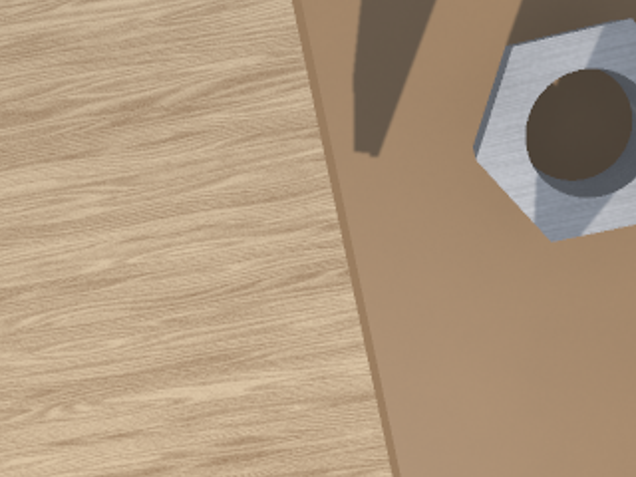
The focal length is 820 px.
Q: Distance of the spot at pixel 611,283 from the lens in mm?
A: About 149mm.
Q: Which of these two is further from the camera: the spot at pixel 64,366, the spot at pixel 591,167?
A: The spot at pixel 64,366.
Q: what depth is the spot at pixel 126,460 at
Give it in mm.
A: About 1062mm.
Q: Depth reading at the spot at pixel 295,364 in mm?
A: About 997mm.
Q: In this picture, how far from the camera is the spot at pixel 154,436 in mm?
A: About 1048mm.
